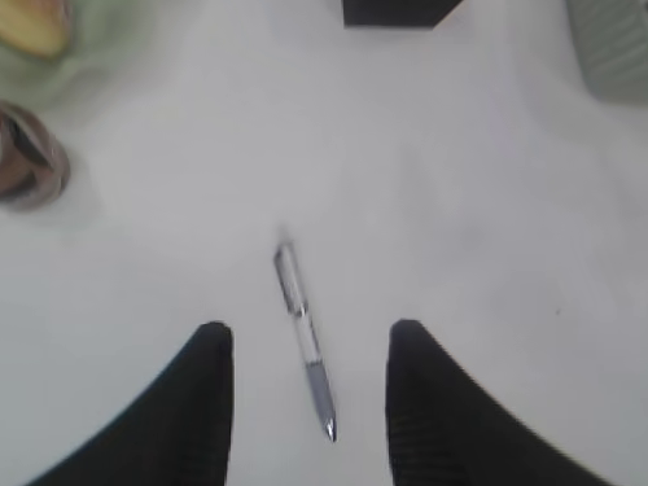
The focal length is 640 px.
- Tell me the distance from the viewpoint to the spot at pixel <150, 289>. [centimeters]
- 42.0cm or so.
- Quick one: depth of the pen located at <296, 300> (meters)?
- 0.432m or so.
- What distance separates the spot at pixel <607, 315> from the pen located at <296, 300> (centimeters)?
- Best guess: 24.2cm.
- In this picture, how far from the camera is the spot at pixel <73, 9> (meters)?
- About 0.417m from the camera.
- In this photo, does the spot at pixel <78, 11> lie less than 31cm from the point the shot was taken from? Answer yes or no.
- no
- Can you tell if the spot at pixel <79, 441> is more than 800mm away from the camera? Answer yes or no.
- no
